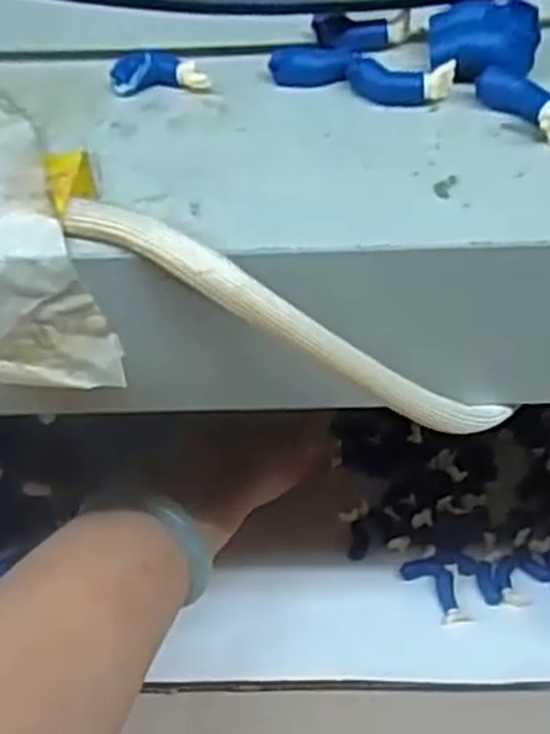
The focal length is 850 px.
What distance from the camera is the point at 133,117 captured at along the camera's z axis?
26.0 cm

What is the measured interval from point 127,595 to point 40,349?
0.399ft

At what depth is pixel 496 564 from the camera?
1.454ft

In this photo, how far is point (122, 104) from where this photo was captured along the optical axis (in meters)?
0.26

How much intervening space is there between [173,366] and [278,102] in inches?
3.27

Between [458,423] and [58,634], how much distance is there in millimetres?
152

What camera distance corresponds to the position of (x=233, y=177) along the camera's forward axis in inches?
9.47

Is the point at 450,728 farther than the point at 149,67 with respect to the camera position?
Yes

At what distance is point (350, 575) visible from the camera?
0.44 metres

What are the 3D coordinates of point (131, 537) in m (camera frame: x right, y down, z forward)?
(-0.058, 0.069, 0.334)

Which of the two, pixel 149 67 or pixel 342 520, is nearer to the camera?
pixel 149 67

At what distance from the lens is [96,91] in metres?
0.27

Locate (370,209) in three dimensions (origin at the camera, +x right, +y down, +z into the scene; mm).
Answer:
(24, -39, 231)

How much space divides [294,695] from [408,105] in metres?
0.28

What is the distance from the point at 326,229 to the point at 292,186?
0.02 meters

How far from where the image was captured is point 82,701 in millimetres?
286

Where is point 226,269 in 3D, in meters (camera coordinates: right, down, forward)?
(-0.012, -0.023, 0.215)

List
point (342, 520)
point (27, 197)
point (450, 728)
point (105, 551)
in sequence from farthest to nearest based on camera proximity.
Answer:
1. point (342, 520)
2. point (450, 728)
3. point (105, 551)
4. point (27, 197)

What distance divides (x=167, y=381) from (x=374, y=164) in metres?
0.08

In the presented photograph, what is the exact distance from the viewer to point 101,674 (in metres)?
0.30

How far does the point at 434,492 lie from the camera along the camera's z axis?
18.62 inches

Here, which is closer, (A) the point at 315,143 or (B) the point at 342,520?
(A) the point at 315,143

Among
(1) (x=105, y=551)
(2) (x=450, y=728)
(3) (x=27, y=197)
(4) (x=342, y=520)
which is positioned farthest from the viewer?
(4) (x=342, y=520)
